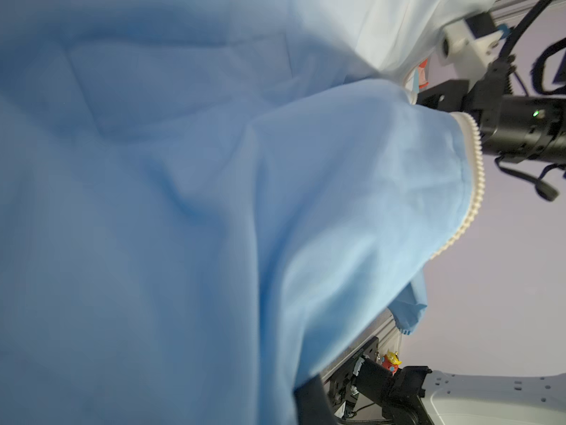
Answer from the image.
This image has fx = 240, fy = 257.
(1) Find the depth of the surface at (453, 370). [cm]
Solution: About 66.6 centimetres
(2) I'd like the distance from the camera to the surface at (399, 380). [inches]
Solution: About 16.1 inches
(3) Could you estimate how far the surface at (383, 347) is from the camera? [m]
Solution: About 0.621 metres
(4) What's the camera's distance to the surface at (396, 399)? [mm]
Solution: About 389 millimetres
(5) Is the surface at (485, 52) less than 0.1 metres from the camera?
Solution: No
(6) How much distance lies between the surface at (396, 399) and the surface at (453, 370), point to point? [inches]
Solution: About 16.3 inches
